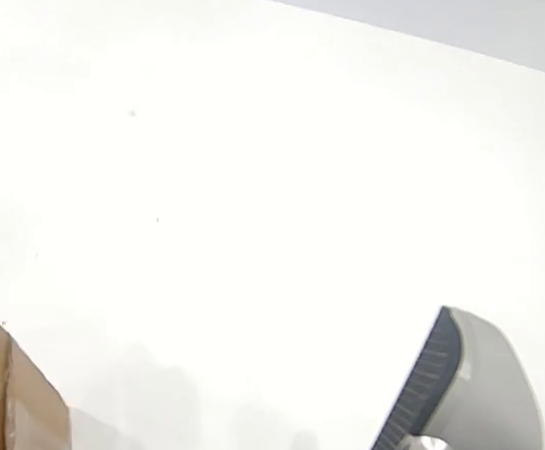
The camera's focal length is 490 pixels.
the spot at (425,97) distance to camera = 404 mm
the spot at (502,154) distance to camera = 373 mm
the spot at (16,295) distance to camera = 252 mm
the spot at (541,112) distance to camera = 404 mm
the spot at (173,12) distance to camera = 454 mm
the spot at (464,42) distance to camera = 1738 mm
